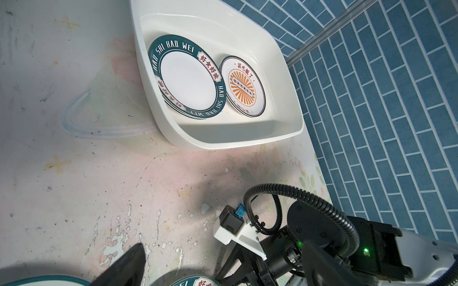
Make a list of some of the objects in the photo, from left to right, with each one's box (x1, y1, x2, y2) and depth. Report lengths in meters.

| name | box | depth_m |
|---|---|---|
| white plastic basin | [130, 0, 304, 150] | 0.438 |
| white plate with orange print | [220, 56, 266, 117] | 0.474 |

